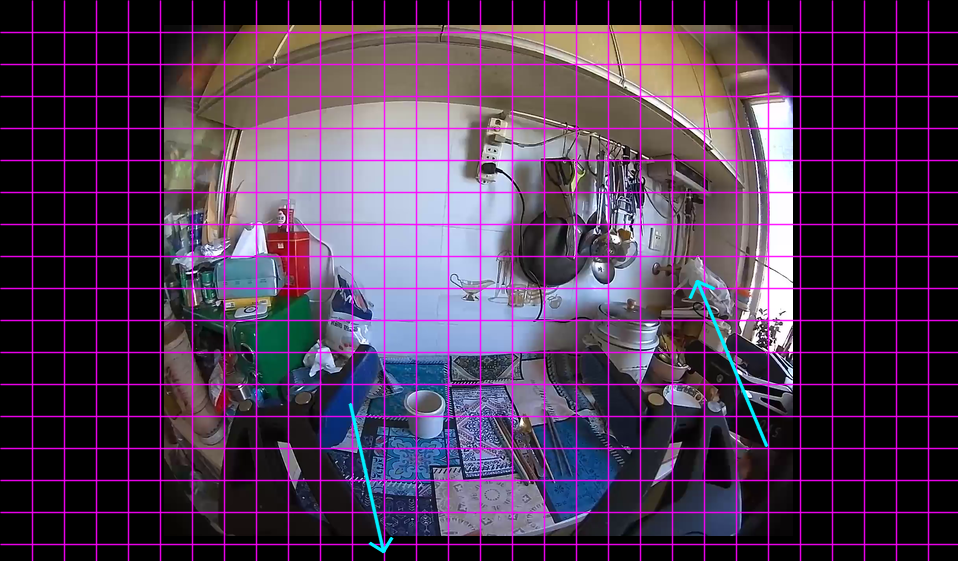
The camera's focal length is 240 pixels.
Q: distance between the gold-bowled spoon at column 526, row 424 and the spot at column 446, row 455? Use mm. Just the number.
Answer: 218
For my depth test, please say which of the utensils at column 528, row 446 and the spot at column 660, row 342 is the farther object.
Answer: spot at column 660, row 342
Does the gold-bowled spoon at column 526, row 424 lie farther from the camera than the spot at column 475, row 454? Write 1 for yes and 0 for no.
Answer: 1
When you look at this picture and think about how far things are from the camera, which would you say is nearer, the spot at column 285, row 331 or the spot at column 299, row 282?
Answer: spot at column 285, row 331
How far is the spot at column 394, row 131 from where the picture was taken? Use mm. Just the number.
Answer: 572
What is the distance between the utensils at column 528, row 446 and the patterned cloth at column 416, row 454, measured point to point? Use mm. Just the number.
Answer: 252
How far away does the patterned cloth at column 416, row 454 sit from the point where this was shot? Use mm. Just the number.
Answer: 407
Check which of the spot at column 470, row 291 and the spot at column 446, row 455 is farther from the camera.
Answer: spot at column 470, row 291
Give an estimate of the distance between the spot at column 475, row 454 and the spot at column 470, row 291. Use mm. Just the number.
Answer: 453
